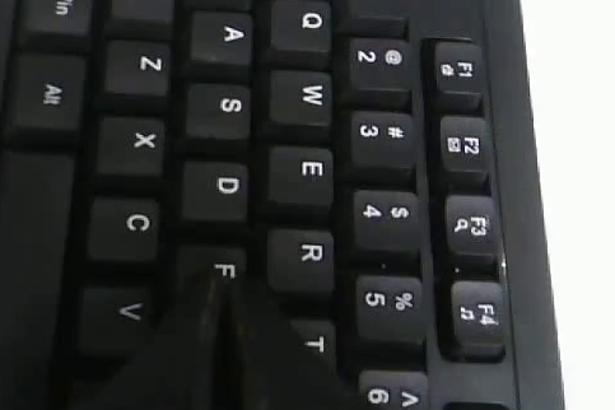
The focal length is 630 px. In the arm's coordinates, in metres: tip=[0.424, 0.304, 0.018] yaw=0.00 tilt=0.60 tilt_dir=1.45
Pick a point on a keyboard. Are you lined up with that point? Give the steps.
Keyboard: at (265, 93)
Where the gripper would land if lowered vertically: (218, 351)
Offset right in the picture ≈ 0.011 m
Offset up in the picture ≈ 0.057 m
Picture right, in the arm's axes = (cos(yaw), sin(yaw)) = (cos(0.00), sin(0.00)) = (1.000, 0.000)
Picture up, in the arm's axes = (-sin(yaw), cos(yaw)) = (0.000, 1.000)
Move = offset right * picture right + offset up * picture up = 0.011 * (1.000, 0.000) + 0.057 * (0.000, 1.000) = (0.011, 0.057) m
Target = tip + move = (0.424, 0.304) + (0.011, 0.057) = (0.435, 0.361) m
Length of the move = sqrt(0.011^2 + 0.057^2) = 0.058 m
Lined up (within 0.02 m)? 0.058 >= 0.02, so no
